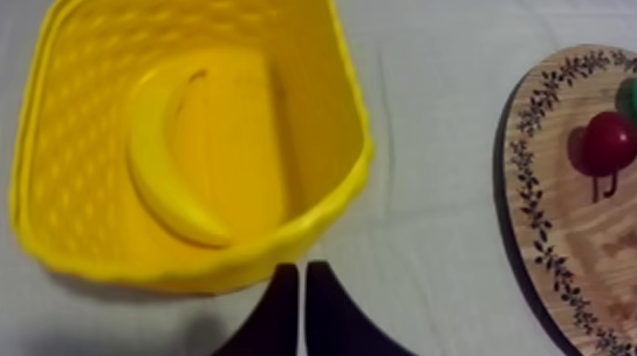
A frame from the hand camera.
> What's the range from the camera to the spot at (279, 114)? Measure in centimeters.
From the viewpoint of this photo, the spot at (279, 114) is 35.1 centimeters away.
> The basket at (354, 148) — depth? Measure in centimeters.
The basket at (354, 148) is at a depth of 22.1 centimeters.
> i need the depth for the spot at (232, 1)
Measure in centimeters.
Looking through the camera, the spot at (232, 1) is about 32.5 centimeters away.
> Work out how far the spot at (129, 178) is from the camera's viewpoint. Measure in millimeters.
The spot at (129, 178) appears at a camera distance of 321 millimeters.
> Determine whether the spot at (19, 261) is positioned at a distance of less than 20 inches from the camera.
yes
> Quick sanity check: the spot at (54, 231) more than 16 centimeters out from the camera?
yes
